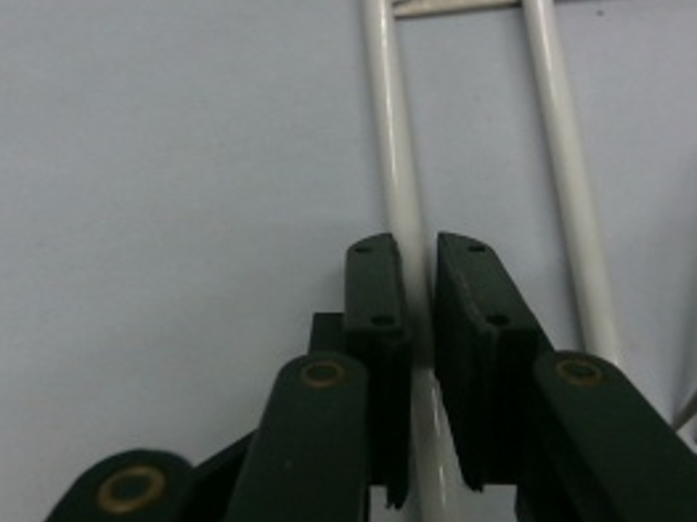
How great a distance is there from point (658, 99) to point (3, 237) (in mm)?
126

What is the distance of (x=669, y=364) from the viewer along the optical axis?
0.359 ft

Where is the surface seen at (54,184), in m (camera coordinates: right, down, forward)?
(-0.055, -0.014, 0.107)

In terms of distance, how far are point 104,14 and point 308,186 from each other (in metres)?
0.049

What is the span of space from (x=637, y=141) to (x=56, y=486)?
128 mm

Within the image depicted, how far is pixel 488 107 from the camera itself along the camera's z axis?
106 millimetres

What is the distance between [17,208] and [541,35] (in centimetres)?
10.2

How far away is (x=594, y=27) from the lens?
105 mm

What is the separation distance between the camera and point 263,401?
0.110m

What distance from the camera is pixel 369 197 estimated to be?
10.8 centimetres

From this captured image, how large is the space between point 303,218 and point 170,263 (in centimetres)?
2.6

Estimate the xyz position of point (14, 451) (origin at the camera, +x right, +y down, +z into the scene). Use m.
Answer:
(-0.063, 0.036, 0.110)

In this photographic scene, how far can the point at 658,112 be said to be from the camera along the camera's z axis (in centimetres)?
10.6

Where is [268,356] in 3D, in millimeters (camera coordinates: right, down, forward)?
(-15, 18, 109)

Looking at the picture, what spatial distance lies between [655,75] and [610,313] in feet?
0.152

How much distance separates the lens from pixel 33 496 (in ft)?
0.364

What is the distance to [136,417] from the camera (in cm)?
11.0

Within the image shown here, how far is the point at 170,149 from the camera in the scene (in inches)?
4.21
